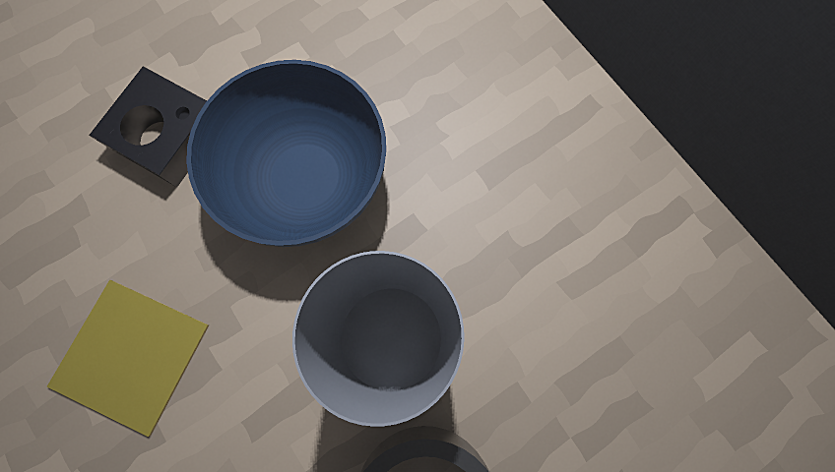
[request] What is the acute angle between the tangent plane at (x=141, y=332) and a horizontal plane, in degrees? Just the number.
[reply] 0
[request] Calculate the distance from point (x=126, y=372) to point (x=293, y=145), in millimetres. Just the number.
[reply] 207
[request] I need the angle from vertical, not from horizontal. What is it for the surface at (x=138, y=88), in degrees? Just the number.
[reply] 90
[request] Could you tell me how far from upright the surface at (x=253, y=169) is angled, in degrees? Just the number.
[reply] 51
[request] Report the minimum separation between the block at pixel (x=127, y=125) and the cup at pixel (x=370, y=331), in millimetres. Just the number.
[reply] 169
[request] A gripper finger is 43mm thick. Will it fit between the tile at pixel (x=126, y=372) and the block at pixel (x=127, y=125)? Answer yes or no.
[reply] yes
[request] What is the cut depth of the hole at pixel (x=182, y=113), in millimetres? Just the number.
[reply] 6
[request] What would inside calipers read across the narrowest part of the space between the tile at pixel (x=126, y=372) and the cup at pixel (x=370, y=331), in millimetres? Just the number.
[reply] 98
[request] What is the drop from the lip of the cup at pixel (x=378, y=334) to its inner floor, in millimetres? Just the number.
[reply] 119
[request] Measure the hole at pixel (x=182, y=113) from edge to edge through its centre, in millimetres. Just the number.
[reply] 11
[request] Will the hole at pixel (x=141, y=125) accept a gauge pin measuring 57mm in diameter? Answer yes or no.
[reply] no
